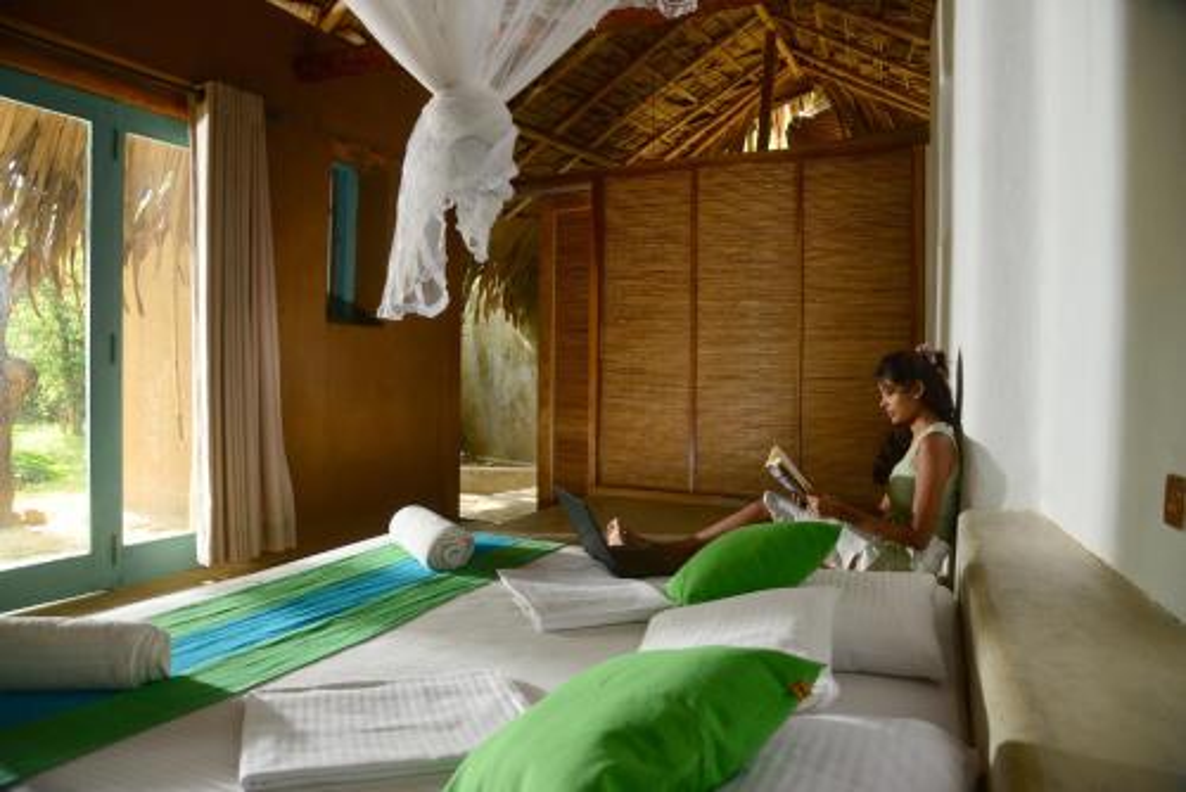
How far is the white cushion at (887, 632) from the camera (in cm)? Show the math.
Edge pixels: (807, 584), (938, 585)
Physical size ≈ 23.5 cm
Size in the image = √((938 - 807)² + (585 - 584)²) = 131 px
Focal length ≈ 900 px
Depth = focal length · physical size / size in the image = 900 · 23.5 / 131 = 161.5 cm
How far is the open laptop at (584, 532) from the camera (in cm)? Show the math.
Edge pixels: (567, 490), (610, 573)
Physical size ≈ 24.6 cm
Size in the image = √((610 - 567)² + (573 - 490)²) = 93 px
Depth = focal length · physical size / size in the image = 900 · 24.6 / 93 = 238.1 cm
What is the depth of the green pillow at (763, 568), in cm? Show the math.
Edge pixels: (668, 579), (833, 548)
Physical size ≈ 35.6 cm
Size in the image = √((833 - 668)² + (579 - 548)²) = 168 px
Depth = focal length · physical size / size in the image = 900 · 35.6 / 168 = 190.7 cm
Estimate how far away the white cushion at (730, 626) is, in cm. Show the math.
Edge pixels: (639, 646), (833, 649)
Physical size ≈ 33.9 cm
Size in the image = √((833 - 639)² + (649 - 646)²) = 194 px
Depth = focal length · physical size / size in the image = 900 · 33.9 / 194 = 157.3 cm
